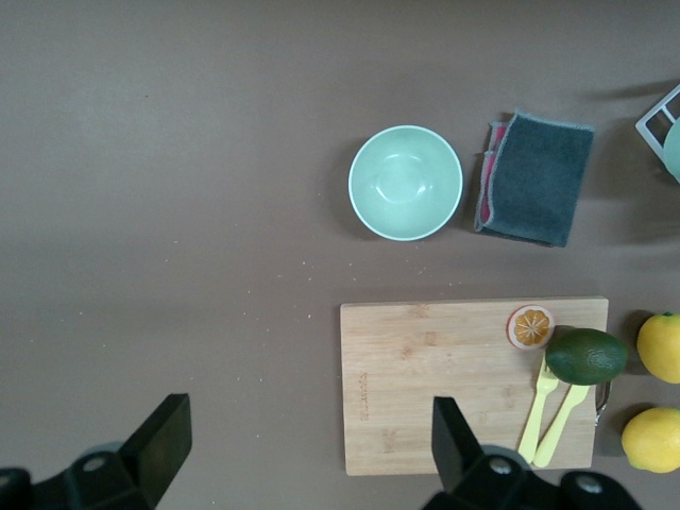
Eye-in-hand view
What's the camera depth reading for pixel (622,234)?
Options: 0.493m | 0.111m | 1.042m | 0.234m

0.493m

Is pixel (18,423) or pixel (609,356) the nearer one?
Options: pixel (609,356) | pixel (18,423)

pixel (609,356)

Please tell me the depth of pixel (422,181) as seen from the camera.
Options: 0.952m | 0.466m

0.466m

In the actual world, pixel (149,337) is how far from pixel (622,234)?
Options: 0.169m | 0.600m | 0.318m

0.600m

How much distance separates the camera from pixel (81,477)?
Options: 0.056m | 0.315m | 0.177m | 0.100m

0.100m

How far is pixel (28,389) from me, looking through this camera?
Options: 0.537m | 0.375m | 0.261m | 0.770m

0.537m

